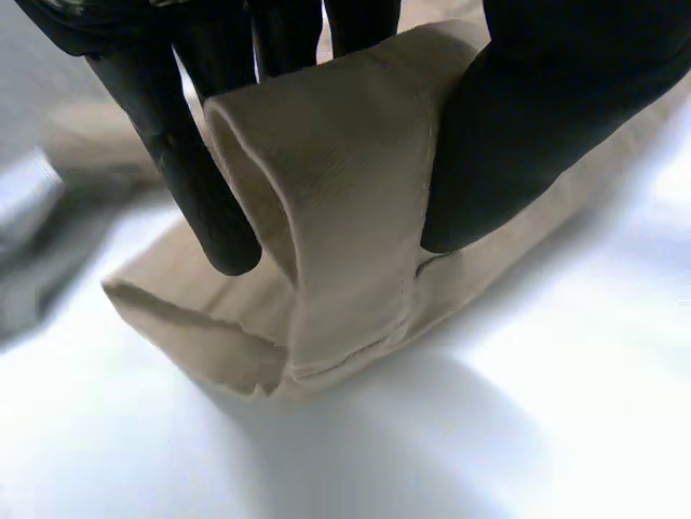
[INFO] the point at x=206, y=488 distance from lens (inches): 6.5
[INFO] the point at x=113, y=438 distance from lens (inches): 7.5
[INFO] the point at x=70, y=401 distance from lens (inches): 8.3
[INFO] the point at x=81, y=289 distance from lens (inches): 10.7
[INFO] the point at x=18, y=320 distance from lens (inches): 9.9
